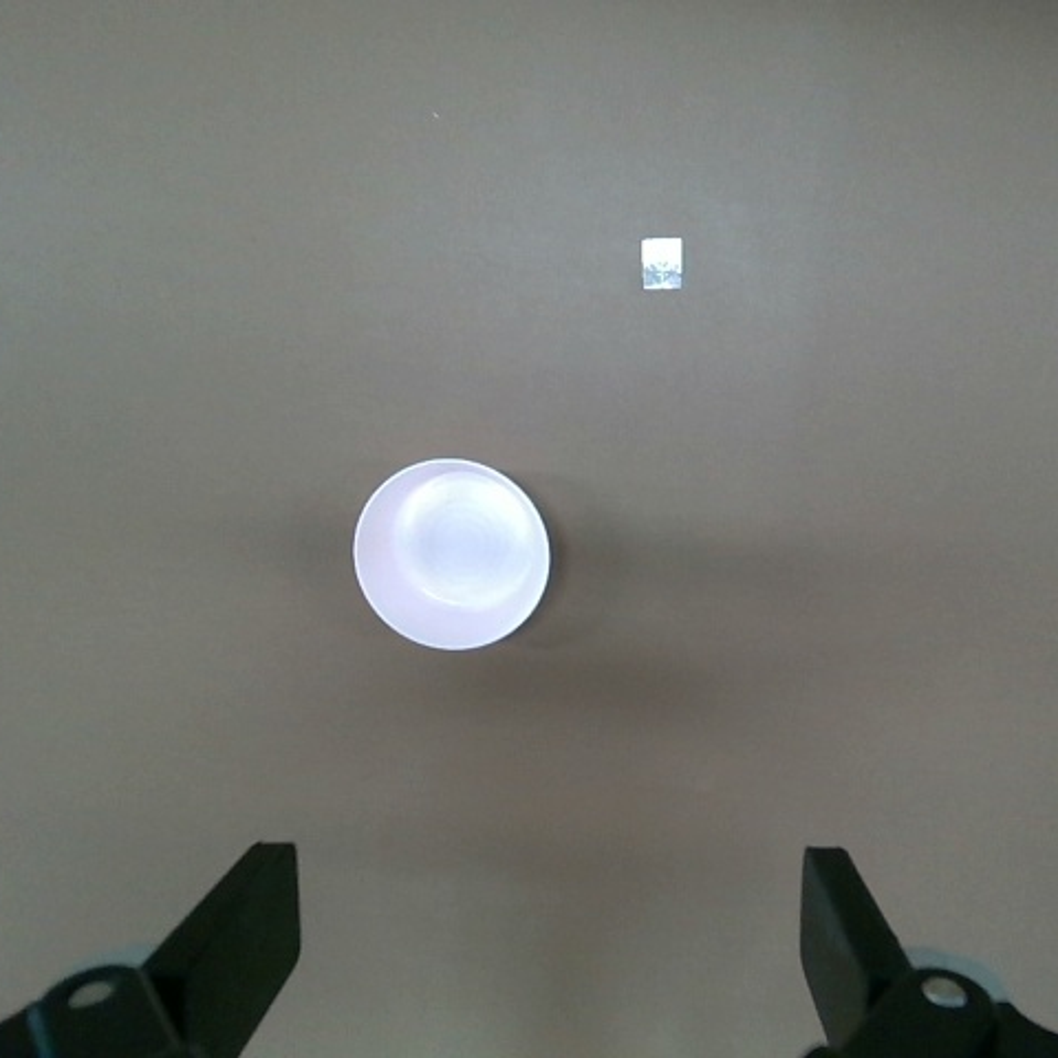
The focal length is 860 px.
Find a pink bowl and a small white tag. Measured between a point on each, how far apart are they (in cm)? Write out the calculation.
Pink bowl: pixel (452, 554), depth ≈ 57.2 cm
Small white tag: pixel (660, 265), depth ≈ 53.3 cm
Gap across the image ≈ 22.6 cm
Depth gap = 57.2 - 53.3 = 3.9 cm
Distance = √(gap across the image² + depth gap²) = √(22.6² + 3.9²) = 22.9 cm
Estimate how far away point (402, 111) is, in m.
0.52
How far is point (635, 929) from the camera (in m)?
0.63
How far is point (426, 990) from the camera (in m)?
0.64
